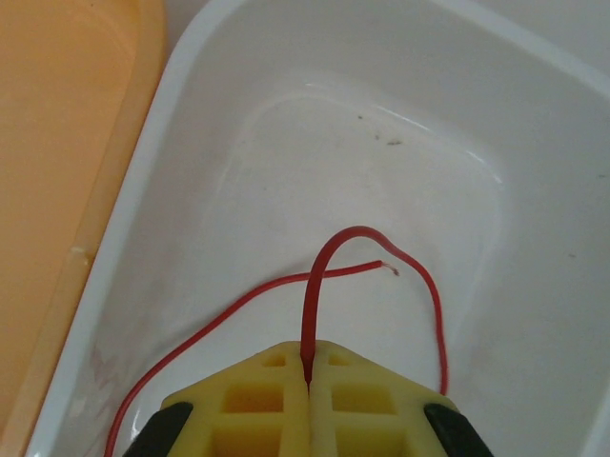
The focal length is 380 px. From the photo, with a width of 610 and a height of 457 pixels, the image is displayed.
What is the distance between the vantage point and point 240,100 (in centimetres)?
13.6

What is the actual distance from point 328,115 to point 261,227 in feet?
0.18

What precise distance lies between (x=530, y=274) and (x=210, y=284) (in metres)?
0.14

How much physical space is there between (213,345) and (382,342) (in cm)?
7.6

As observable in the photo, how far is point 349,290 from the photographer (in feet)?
0.55

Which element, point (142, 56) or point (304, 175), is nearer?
point (142, 56)

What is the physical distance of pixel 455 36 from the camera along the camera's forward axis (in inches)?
4.21

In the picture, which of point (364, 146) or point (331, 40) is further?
point (364, 146)

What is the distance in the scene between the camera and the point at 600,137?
0.401 feet

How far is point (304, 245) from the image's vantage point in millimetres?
161

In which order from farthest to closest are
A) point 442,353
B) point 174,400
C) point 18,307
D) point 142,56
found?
point 442,353
point 18,307
point 142,56
point 174,400

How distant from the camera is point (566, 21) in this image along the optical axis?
174 mm

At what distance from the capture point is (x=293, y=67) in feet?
0.45

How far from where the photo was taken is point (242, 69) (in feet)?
0.40

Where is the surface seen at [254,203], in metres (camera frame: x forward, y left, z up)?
(0.155, 0.020, 0.010)

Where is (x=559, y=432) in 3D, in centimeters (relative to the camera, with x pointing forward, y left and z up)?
(13.0, -8.9, -7.1)

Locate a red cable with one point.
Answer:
(329, 252)
